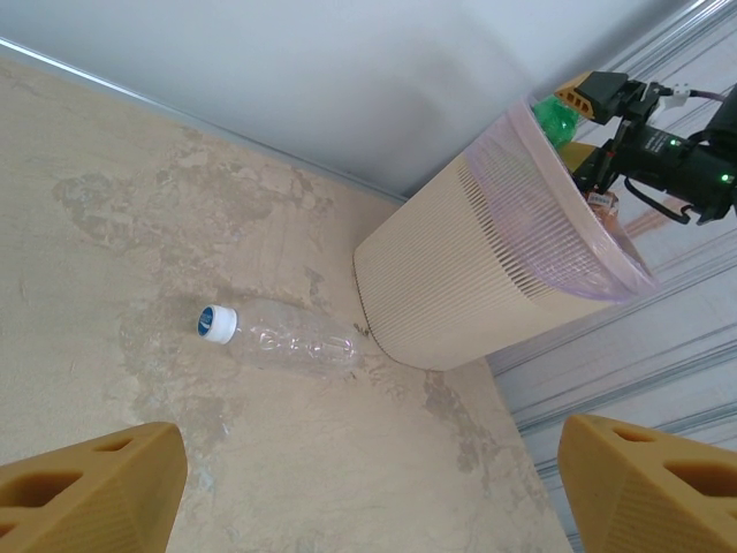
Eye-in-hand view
viewer distance to the green bottle @ (559, 115): 0.523 meters
viewer distance to the beige bin @ (461, 277): 0.495 meters
viewer distance to point (173, 479): 0.090 meters
viewer distance to point (627, 182): 0.523 meters
viewer distance to point (697, 66): 0.707 meters
viewer distance to point (513, 406): 0.834 meters
